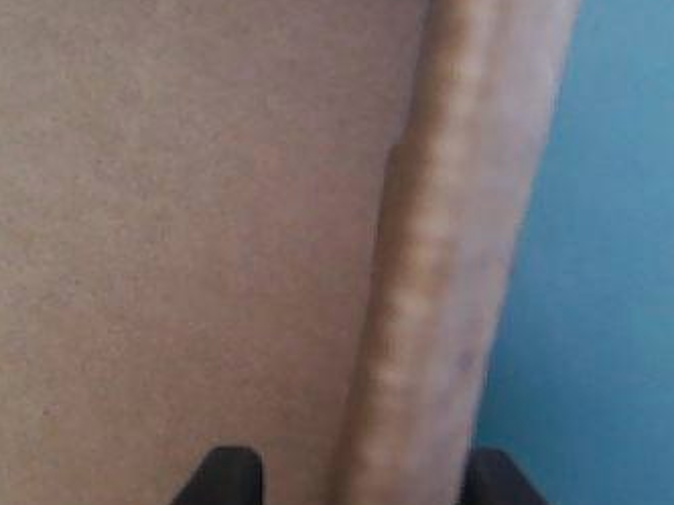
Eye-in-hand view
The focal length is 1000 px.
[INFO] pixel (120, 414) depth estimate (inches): 7
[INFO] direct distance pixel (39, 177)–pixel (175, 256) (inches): 1
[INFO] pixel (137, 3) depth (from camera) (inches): 7
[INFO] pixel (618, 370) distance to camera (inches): 8
